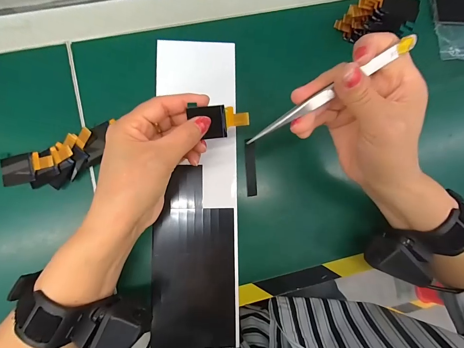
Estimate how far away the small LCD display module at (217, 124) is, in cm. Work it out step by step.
Edge pixels: (187, 119), (249, 123)
True span across the view ~ 5.3 cm
Apparent span = sqrt((249 - 187)**2 + (123 - 119)**2) = 62 px
Focal length ~ 270 px
Distance from the camera = focal length * true span / apparent span = 270 * 5.3 / 62 = 23.1 cm
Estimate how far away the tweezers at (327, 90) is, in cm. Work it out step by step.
Edge pixels: (247, 145), (416, 37)
True span across the view ~ 13.8 cm
Apparent span = sqrt((416 - 247)**2 + (145 - 37)**2) = 201 px
Distance from the camera = focal length * true span / apparent span = 270 * 13.8 / 201 = 18.5 cm
